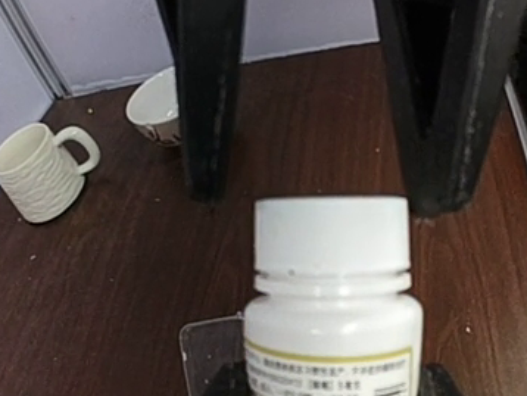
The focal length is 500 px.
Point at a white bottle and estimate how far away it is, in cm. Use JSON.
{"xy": [334, 324], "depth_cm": 7.3}
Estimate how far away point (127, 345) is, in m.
0.388
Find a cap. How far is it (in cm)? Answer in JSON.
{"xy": [318, 236], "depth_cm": 7.8}
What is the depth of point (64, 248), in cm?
49.7
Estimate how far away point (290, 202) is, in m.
0.080
